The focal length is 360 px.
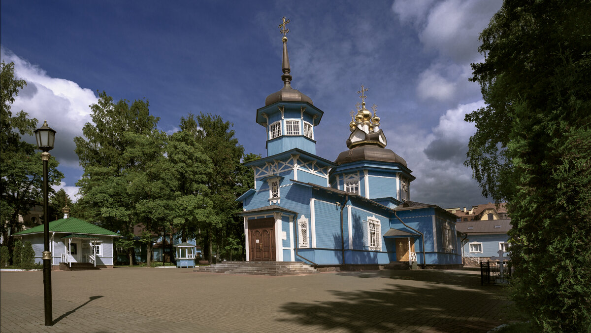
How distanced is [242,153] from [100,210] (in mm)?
13487

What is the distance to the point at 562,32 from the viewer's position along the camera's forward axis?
218 inches

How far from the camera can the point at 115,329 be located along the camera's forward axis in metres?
5.92

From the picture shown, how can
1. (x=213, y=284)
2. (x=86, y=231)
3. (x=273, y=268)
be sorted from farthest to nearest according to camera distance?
(x=86, y=231)
(x=273, y=268)
(x=213, y=284)

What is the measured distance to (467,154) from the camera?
58.4ft

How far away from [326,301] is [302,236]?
1259 cm

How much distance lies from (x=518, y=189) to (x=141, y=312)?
714 centimetres

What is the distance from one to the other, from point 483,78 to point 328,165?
14967 mm

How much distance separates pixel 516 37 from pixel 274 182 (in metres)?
17.9

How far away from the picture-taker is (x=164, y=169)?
30.4 metres

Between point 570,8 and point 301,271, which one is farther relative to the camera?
point 301,271

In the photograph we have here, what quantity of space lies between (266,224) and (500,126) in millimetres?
12988

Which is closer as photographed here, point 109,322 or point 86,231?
point 109,322

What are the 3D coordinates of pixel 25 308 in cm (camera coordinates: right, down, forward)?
(-533, 279, 720)

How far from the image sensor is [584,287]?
3869 millimetres

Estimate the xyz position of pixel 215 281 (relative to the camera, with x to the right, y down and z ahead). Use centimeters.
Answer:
(-322, 462, 1467)

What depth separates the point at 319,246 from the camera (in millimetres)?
21297

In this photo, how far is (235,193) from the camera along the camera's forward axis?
34.0 meters

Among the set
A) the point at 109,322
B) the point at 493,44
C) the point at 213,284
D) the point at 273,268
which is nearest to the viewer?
the point at 109,322

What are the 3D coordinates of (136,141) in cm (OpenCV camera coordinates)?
(-1397, -216, 3195)

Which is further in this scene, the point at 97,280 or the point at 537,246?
the point at 97,280

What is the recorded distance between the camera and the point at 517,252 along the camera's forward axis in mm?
5418

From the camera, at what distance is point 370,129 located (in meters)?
36.1
